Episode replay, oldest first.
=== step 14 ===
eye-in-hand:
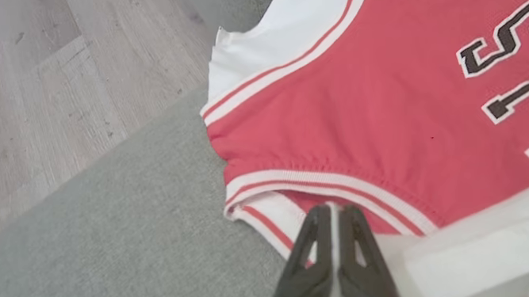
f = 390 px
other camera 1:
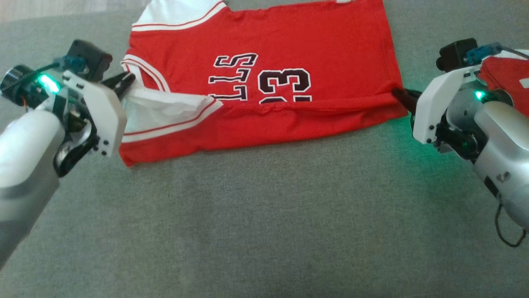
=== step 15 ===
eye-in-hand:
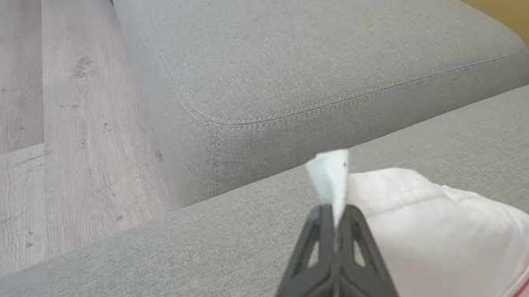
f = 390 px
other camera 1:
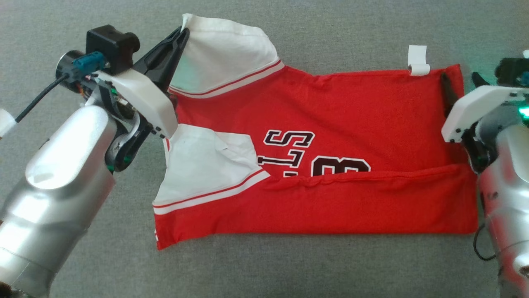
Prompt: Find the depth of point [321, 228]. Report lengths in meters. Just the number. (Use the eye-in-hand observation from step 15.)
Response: 0.092

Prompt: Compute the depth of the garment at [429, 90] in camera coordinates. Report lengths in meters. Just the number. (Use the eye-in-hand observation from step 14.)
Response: 0.196

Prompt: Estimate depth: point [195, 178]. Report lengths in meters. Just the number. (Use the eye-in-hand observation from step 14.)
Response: 0.238

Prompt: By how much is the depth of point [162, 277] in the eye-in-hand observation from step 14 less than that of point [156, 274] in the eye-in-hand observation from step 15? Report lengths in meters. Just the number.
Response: 0.038

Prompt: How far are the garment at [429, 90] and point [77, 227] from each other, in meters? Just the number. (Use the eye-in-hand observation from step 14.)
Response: 0.228

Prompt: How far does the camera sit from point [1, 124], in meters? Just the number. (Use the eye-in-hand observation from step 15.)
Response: 1.103

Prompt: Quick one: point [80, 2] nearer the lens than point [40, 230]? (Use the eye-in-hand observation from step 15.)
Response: no

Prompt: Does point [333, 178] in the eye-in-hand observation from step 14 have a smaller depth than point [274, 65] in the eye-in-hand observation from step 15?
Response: yes

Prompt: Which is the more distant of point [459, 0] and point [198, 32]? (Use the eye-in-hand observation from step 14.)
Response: point [198, 32]

